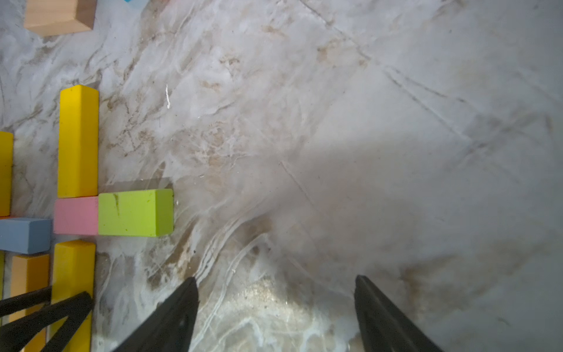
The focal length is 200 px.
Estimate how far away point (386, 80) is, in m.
0.102
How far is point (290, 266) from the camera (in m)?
0.115
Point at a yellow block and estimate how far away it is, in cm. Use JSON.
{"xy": [77, 184], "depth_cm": 16.3}
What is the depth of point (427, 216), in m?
0.094
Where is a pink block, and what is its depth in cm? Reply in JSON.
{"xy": [75, 210], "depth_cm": 16.1}
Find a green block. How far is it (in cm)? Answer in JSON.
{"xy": [135, 213], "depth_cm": 13.7}
